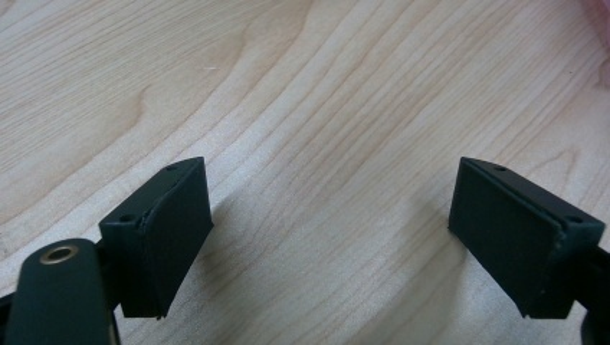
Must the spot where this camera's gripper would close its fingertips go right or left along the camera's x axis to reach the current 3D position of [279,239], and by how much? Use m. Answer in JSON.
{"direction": "left", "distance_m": 0.018}

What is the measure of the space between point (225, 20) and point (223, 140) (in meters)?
0.065

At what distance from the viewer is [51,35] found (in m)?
0.142

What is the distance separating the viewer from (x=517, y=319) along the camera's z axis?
0.296ft

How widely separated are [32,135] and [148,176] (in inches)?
2.03

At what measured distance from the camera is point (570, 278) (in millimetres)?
61

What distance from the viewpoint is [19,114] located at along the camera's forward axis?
0.123 m

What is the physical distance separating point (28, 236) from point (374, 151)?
0.396ft

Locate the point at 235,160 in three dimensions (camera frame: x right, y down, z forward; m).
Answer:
(-0.025, -0.005, 0.114)

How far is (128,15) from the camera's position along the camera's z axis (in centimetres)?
14.7

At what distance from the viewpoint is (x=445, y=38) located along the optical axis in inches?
5.50

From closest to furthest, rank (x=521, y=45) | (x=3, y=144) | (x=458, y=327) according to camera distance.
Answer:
(x=458, y=327) < (x=3, y=144) < (x=521, y=45)

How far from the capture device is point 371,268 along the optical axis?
97 millimetres

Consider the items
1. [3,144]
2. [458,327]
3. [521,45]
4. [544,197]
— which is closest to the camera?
[544,197]

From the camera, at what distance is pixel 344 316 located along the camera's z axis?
0.091m

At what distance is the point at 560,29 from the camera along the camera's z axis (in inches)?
5.60

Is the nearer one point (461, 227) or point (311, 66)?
point (461, 227)

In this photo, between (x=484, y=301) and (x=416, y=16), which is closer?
(x=484, y=301)

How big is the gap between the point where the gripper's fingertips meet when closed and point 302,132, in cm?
2.5

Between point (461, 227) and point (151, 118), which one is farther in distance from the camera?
point (151, 118)

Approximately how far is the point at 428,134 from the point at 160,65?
114 mm

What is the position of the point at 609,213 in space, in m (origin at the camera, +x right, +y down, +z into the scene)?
(0.102, 0.014, 0.104)

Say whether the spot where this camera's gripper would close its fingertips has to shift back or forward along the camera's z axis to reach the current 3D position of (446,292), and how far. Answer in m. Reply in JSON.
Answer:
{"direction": "back", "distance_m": 0.020}

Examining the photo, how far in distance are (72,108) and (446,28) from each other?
0.540 feet

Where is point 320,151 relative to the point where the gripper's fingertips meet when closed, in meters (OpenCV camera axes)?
(-0.004, -0.015, 0.001)

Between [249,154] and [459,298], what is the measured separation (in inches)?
3.26

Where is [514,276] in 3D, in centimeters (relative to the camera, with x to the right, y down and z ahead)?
(4.7, 2.3, 6.9)
